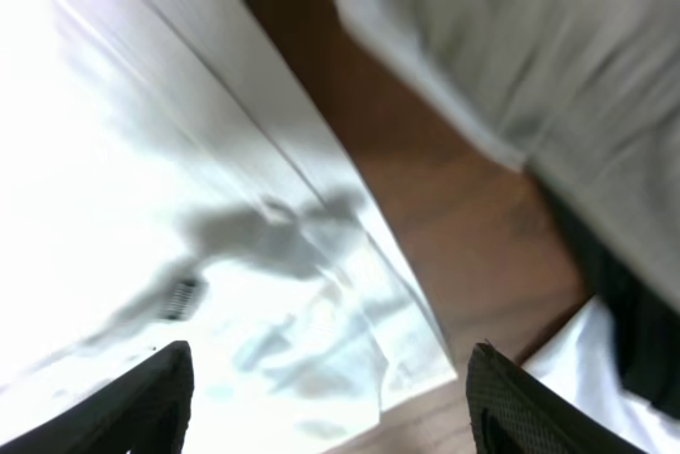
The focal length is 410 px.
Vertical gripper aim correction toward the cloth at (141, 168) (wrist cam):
up
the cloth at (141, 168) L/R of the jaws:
left
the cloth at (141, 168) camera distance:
17.9 cm
